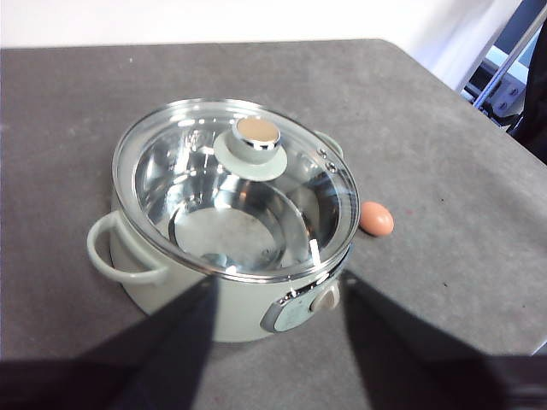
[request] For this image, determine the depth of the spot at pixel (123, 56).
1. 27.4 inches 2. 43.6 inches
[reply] 1
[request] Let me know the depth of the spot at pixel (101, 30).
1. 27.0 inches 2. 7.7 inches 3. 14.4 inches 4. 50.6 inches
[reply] 1
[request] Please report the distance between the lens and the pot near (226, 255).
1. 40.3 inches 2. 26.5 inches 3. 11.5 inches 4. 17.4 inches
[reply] 4
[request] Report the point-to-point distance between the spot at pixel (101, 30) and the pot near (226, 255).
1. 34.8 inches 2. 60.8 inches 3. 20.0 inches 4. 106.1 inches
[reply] 3
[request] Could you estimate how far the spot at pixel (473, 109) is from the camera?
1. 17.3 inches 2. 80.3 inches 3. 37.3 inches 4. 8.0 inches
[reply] 3
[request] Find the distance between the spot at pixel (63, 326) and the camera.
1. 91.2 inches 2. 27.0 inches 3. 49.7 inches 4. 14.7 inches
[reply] 4
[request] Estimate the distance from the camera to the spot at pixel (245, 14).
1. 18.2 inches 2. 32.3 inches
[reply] 2
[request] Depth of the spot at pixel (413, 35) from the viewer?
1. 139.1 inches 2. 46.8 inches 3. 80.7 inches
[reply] 2
